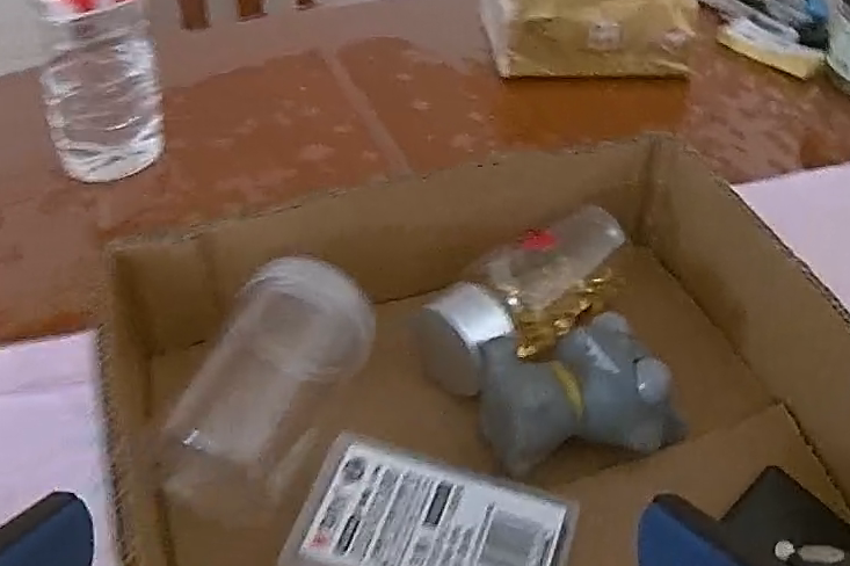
closest to lens, the plastic case at <391, 525> or the cardboard box at <778, 379>:
plastic case
width of the translucent white plastic container at <237, 442> (centimetres):
4
the translucent white plastic container at <237, 442> actual length (centimetres):
10
